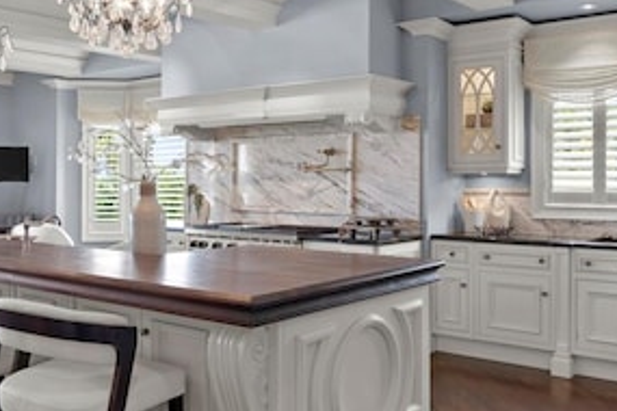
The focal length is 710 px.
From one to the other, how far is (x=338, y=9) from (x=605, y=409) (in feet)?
11.1

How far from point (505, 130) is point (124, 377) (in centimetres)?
413

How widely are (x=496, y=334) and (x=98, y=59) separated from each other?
221 inches

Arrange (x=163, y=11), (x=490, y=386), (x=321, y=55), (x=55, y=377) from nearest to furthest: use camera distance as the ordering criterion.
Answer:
(x=55, y=377), (x=163, y=11), (x=490, y=386), (x=321, y=55)

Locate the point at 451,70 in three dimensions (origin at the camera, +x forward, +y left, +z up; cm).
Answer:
(593, -116, 112)

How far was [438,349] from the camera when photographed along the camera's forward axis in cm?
576

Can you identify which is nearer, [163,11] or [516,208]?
[163,11]

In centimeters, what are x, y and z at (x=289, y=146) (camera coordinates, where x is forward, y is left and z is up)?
(644, 19, 54)

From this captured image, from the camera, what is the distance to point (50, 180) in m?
8.85

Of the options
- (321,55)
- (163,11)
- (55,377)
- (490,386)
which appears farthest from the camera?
(321,55)

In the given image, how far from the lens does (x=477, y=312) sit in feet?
18.0

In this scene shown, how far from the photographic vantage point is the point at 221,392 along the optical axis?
2451mm

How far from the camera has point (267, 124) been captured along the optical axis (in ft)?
21.2

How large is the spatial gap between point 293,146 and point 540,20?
7.47ft

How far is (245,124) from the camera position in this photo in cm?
648

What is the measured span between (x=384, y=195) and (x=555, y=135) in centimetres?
143

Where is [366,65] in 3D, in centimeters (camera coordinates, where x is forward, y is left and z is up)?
(545, -44, 107)

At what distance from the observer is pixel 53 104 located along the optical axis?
28.9ft

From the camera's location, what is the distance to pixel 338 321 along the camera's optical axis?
2.68m

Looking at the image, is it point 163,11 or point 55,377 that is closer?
point 55,377

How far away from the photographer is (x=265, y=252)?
3.56 meters

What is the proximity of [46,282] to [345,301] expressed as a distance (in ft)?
3.88
